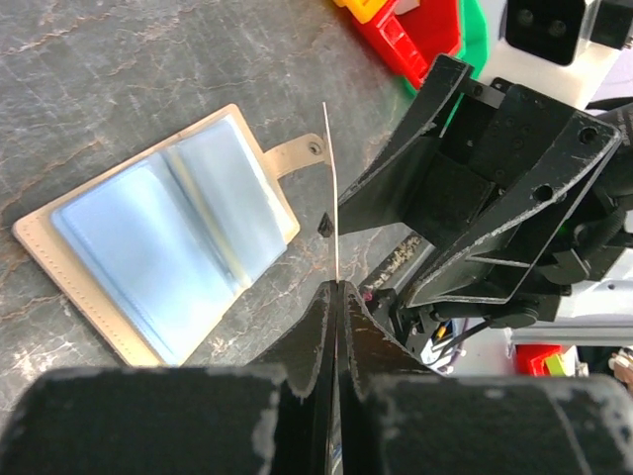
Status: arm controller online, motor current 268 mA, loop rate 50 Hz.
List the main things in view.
In view are an open tan holder with clear sleeves, a dark gray marbled surface, black robot gripper parts, and some red, yellow and green plastic items.
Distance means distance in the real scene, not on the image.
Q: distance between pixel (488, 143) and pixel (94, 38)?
About 8.4 inches
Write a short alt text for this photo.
A wrist-camera view of black robot grippers near an open tan holder with clear plastic sleeves on a gray marbled surface.
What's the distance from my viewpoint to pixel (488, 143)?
About 8.9 inches
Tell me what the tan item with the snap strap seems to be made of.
It seems to be made of tan leather or faux leather, with clear plastic sleeves inside.
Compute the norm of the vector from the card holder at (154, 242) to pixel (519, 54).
About 8.6 inches
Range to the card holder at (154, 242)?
About 9.1 inches
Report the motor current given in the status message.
268 mA
